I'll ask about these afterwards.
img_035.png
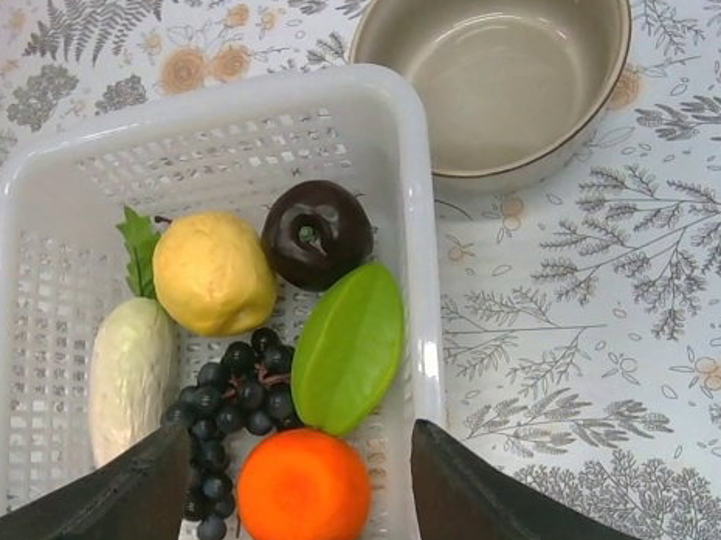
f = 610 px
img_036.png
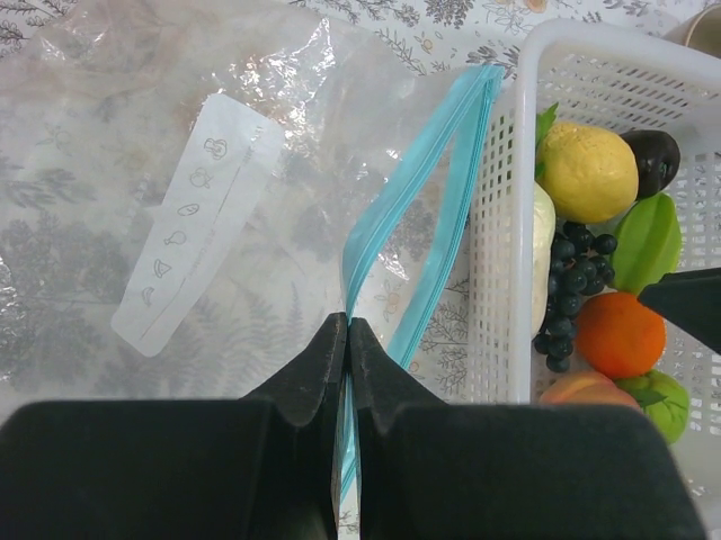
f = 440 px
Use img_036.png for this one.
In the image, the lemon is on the right.
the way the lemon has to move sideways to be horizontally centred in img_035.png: right.
